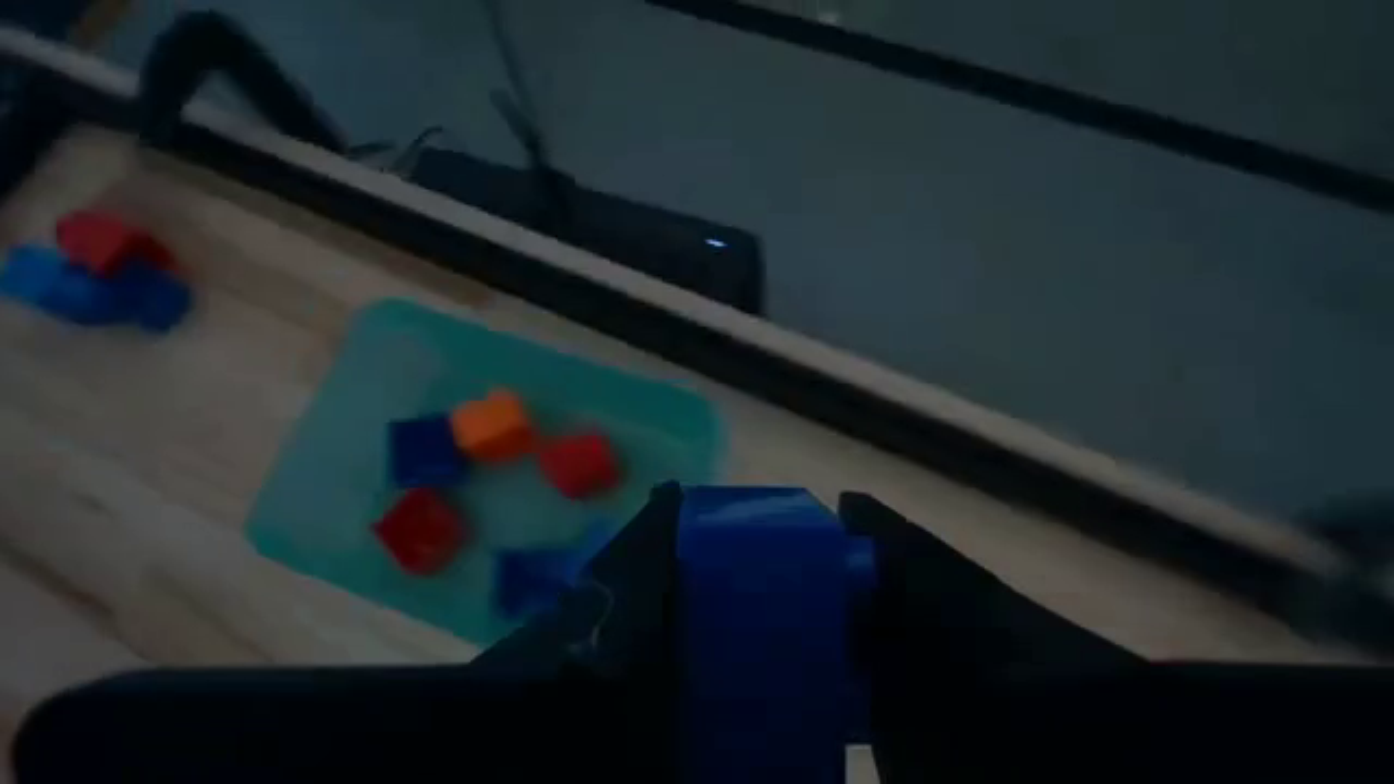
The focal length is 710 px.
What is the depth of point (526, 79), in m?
1.581
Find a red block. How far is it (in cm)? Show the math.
Pixel: (423, 532)
Endpoints: (394, 505), (449, 560)
Apparent size = sqrt((449 - 394)^2 + (560 - 505)^2) = 78 px
Physical size: about 3.7 cm
Depth = focal length * physical size / apparent size = 710 * 3.7 / 78 = 33.7 cm
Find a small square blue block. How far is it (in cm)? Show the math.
Pixel: (428, 458)
Endpoints: (429, 417), (429, 486)
Apparent size = 486 - 417 = 69 px
Physical size: about 3.4 cm
Depth = focal length * physical size / apparent size = 710 * 3.4 / 69 = 35.0 cm
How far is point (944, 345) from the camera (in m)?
1.263
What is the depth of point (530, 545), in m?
0.345
